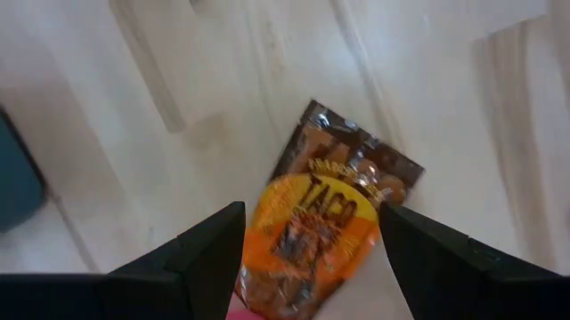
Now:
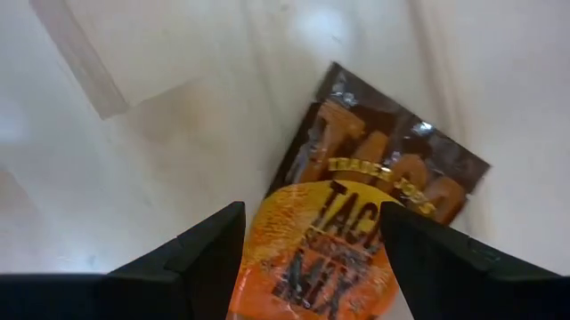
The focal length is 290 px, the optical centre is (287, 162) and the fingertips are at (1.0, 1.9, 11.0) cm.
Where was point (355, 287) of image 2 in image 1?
[329, 253]
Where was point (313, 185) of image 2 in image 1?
[298, 177]
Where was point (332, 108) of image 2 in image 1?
[311, 128]
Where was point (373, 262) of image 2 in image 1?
[342, 235]
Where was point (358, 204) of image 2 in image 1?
[330, 192]
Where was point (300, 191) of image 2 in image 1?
[290, 181]
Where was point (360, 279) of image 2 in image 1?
[332, 247]
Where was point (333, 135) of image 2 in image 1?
[311, 145]
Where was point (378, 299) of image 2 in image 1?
[347, 264]
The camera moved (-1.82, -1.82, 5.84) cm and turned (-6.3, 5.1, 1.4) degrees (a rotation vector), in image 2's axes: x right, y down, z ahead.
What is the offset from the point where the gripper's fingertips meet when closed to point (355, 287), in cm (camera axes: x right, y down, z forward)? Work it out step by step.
Match in image 1: (329, 253)
Lens distortion: small
Corrected for the turn = (329, 253) rotated by (6.3, -5.1, -1.4) degrees = (304, 218)
Shift in y = 218 − 287 = -69 px
Pixels from centre = 218 − 162 = 56 px
Depth = (focal length × move down − pixels from centre × move ahead) ÷ shift = (290 × (-1.82) − 56 × 5.84) ÷ (-69) = (-527.8 − 327.04) ÷ (-69) = -854.84 ÷ (-69) = 12.4 cm
Right of the camera = (x − centre x) × depth ÷ focal length = (355 − 287) × 12.4 ÷ 290 = 2.9 cm
Down from the camera = (y − centre y) × depth ÷ focal length = (287 − 162) × 12.4 ÷ 290 = 5.3 cm
Offset = (right, down, depth) − fingertips = (2.9, 5.3, 12.4) − (1.0, 1.9, 11.0) = (1.9, 3.4, 1.4) cm
Between the fingers? no
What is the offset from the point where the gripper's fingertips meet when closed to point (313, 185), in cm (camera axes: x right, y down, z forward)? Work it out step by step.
Match in image 1: (298, 177)
Lens distortion: small
Corrected for the turn = (298, 177) rotated by (6.3, -5.1, -1.4) degrees = (272, 145)
Shift in x = 272 − 313 = -41 px
Pixels from centre = 272 − 287 = -15 px
Depth = (focal length × move right − pixels from centre × move ahead) ÷ shift = (290 × (-1.82) − (-15) × 5.84) ÷ (-41) = (-527.8 − (-87.6)) ÷ (-41) = -440.2 ÷ (-41) = 10.7 cm
Right of the camera = (x − centre x) × depth ÷ focal length = (313 − 287) × 10.7 ÷ 290 = 1.0 cm
Down from the camera = (y − centre y) × depth ÷ focal length = (185 − 162) × 10.7 ÷ 290 = 0.8 cm
Offset = (right, down, depth) − fingertips = (1.0, 0.8, 10.7) − (1.0, 1.9, 11.0) = (0.0, -1.1, -0.3) cm
Between the fingers? maybe
